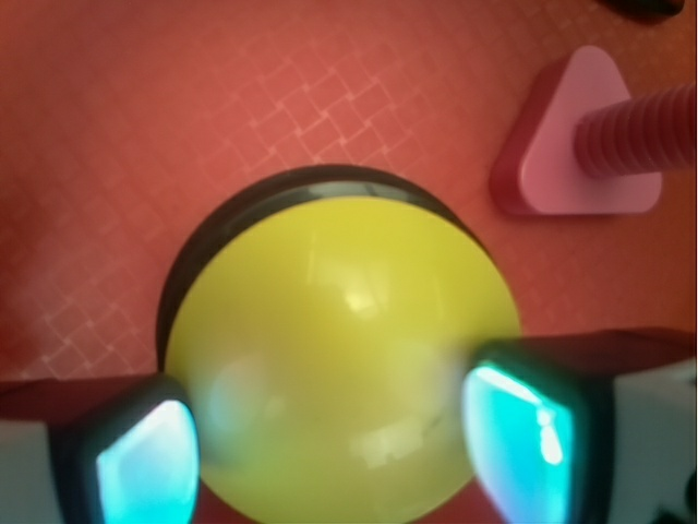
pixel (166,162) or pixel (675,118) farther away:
pixel (166,162)
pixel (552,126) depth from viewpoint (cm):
9
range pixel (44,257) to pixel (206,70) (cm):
6
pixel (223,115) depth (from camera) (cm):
9
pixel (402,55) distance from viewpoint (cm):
9
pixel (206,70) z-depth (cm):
9
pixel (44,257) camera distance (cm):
9
